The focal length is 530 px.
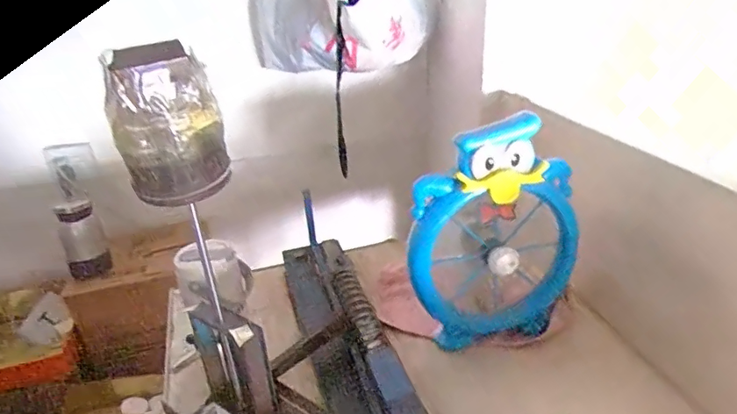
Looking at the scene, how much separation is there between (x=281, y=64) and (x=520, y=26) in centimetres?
51.8

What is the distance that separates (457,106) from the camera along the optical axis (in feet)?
4.188

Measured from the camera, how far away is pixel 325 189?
4.738 ft

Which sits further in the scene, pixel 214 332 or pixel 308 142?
pixel 308 142

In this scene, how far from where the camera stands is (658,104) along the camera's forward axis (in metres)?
1.465

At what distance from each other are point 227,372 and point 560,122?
574 mm

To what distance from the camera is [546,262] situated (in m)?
0.739

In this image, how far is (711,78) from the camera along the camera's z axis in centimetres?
147.3

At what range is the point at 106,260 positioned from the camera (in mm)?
1120

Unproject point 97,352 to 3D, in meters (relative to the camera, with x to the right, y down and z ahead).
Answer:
(-0.621, 0.333, 1.210)

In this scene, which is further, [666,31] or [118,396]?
[666,31]

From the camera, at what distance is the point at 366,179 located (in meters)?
1.440

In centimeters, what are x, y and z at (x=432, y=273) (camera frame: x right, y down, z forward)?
(8.5, 8.7, 69.5)

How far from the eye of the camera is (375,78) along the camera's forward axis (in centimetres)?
107.6

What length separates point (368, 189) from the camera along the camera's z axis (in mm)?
1470

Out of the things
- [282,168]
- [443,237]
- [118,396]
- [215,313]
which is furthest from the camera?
[282,168]

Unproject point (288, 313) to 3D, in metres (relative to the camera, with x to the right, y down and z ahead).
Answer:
(-0.121, 0.161, 0.795)

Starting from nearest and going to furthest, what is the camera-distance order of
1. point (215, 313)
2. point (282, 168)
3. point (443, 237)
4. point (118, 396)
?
point (215, 313), point (443, 237), point (118, 396), point (282, 168)

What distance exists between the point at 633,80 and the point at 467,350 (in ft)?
3.288

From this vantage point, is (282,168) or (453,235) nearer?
(453,235)

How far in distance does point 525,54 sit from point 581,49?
229 mm

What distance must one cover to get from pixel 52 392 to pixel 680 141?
174.4cm

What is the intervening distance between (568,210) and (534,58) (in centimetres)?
55.3
